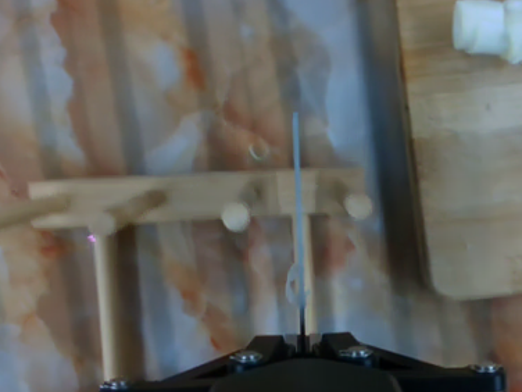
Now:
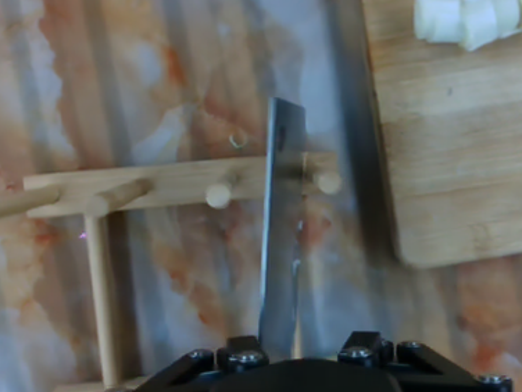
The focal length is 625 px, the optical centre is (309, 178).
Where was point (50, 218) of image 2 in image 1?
[56, 230]
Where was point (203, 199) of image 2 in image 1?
[219, 217]
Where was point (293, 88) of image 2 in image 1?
[319, 97]
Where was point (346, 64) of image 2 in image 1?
[377, 74]
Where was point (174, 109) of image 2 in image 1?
[191, 115]
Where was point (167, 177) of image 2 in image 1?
[181, 189]
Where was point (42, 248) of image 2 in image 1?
[47, 260]
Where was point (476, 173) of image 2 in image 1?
[515, 196]
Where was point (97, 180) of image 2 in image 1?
[107, 189]
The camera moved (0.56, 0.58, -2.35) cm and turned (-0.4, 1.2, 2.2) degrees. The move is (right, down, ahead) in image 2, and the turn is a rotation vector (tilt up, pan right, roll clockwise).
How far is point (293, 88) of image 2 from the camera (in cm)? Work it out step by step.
Match in image 1: (319, 97)
Lens distortion: small
With the camera's turn undone = (319, 97) rotated by (0.4, -1.2, -2.2) degrees = (303, 92)
Parallax in x = 303 − 293 = 10 px
Pixels from centre = 303 − 309 = -6 px
Depth = (focal length × move right − pixels from centre × move ahead) ÷ parallax = (625 × 0.56 − (-6) × (-2.35)) ÷ 10 = (350 − 14.1) ÷ 10 = 335.9 ÷ 10 = 33.6 cm
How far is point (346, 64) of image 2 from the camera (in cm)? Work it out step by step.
Match in image 1: (377, 74)
Lens distortion: small
With the camera's turn undone = (377, 74) rotated by (0.4, -1.2, -2.2) degrees = (360, 67)
Parallax in x = 360 − 346 = 14 px
Pixels from centre = 360 − 309 = 51 px
Depth = (focal length × move right − pixels from centre × move ahead) ÷ parallax = (625 × 0.56 − 51 × (-2.35)) ÷ 14 = (350 − (-119.85)) ÷ 14 = 469.85 ÷ 14 = 33.6 cm
